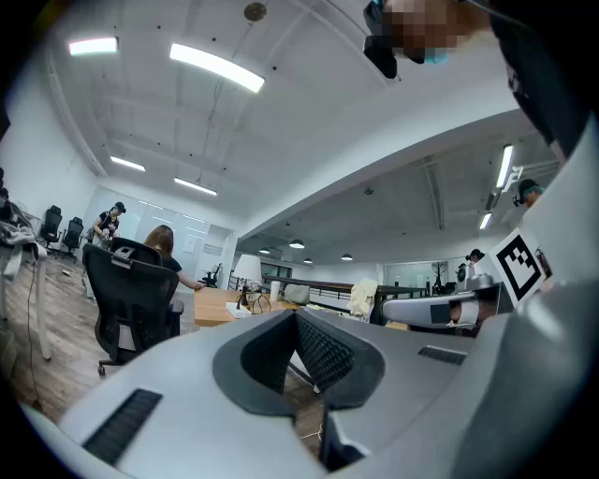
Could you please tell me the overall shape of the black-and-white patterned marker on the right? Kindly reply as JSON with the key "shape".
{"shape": "square"}
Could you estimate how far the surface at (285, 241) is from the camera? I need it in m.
6.36
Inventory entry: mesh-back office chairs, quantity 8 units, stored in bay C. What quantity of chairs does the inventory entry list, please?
8 units
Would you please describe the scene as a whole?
This is a wide-angle view of an office or workshop room with bright ceiling lights and a wood-look floor. Several people are around the room, including one with long hair seated at a table and one leaning in close at the upper right. Parts of a grey and black gripper fill the foreground.
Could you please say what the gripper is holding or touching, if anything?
The gripper does not appear to be holding anything.
